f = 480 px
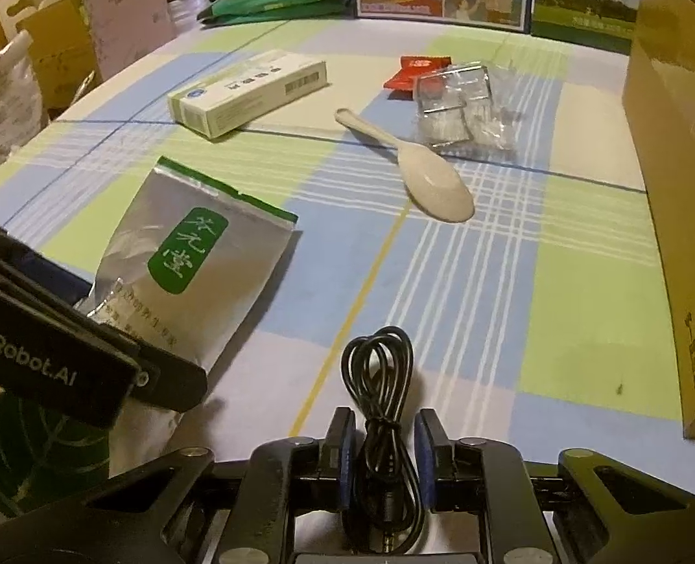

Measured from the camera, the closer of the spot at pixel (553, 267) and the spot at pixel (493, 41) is the spot at pixel (553, 267).
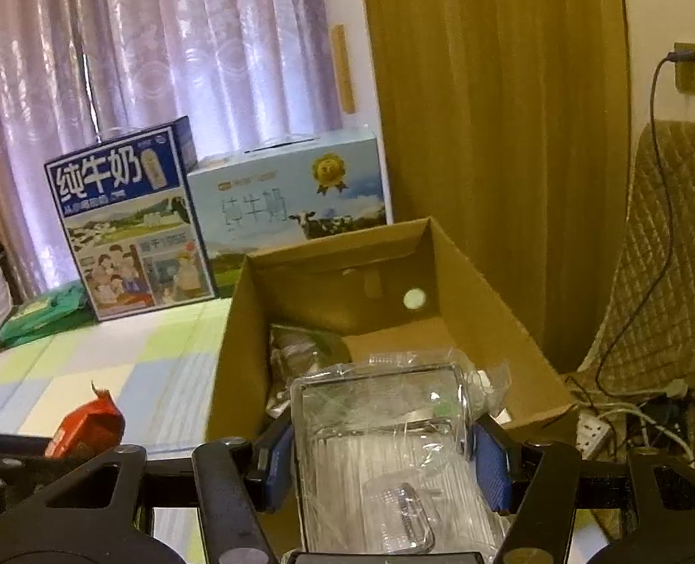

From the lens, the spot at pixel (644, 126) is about 28.0 inches away.
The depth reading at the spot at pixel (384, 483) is 4.8 inches.
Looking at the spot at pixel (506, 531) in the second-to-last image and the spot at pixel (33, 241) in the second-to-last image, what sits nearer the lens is the spot at pixel (506, 531) in the second-to-last image.
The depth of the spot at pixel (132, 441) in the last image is 18.5 inches.
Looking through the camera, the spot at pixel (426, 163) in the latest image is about 32.2 inches away.
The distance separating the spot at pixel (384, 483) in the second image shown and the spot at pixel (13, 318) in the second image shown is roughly 33.2 inches.
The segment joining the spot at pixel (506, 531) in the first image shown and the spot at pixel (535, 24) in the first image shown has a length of 23.0 inches.
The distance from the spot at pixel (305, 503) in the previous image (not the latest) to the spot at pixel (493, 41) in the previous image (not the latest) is 21.0 inches.
